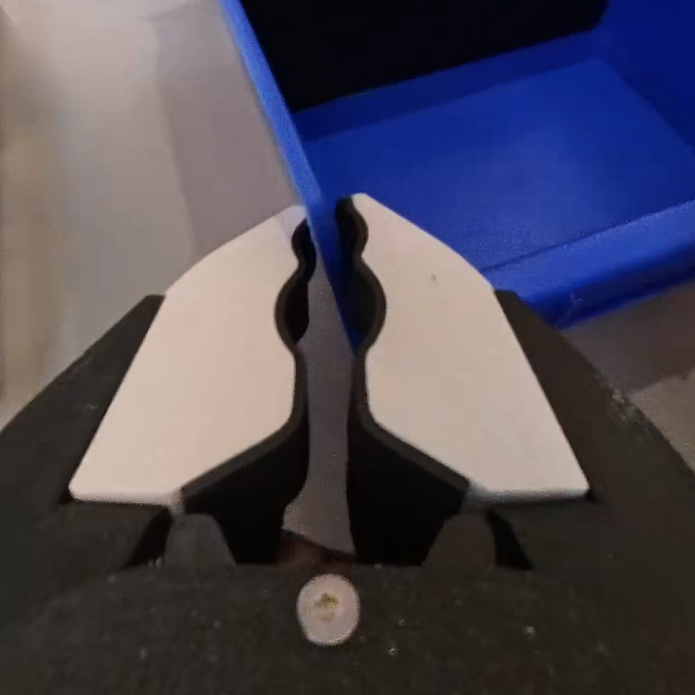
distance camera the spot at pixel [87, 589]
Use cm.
~5.6 centimeters
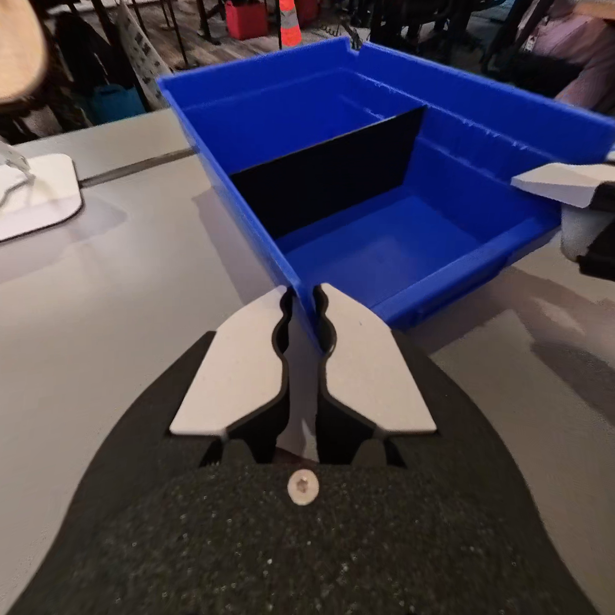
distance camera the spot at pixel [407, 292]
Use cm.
~14.2 centimeters
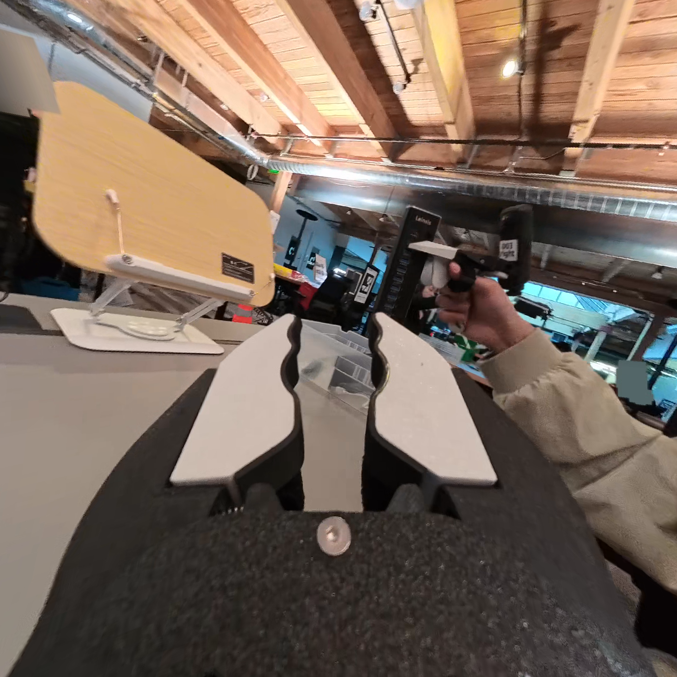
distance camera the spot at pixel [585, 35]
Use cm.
~227.1 centimeters
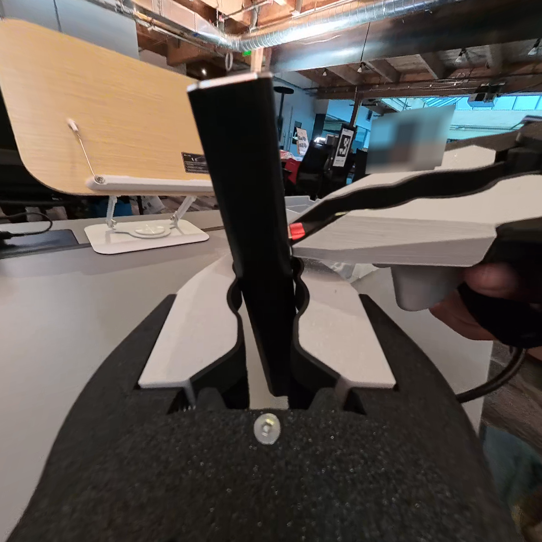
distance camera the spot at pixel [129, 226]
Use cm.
~52.2 centimeters
